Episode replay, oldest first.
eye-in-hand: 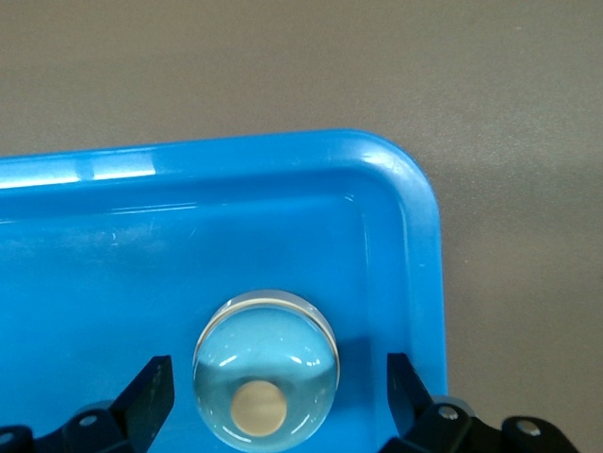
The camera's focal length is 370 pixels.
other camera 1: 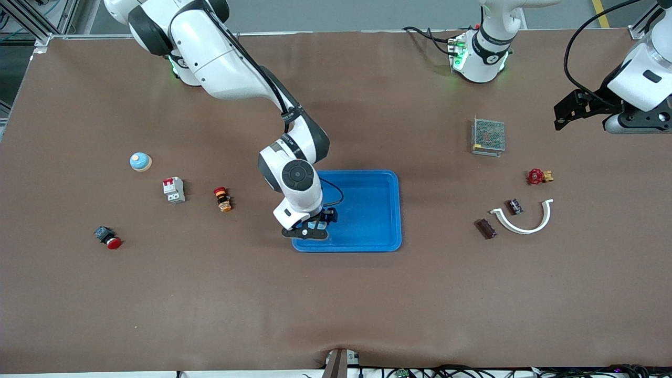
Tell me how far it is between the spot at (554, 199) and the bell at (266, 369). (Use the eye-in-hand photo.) 14.8 centimetres
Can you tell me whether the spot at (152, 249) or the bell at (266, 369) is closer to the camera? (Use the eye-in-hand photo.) the bell at (266, 369)
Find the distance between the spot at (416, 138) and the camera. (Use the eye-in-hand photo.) 16.4 centimetres
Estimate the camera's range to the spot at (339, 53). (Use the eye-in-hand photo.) 16.1 centimetres
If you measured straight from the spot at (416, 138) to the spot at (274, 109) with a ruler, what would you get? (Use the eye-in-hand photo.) 6.5 centimetres
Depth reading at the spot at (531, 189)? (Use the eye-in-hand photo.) 16.5 centimetres
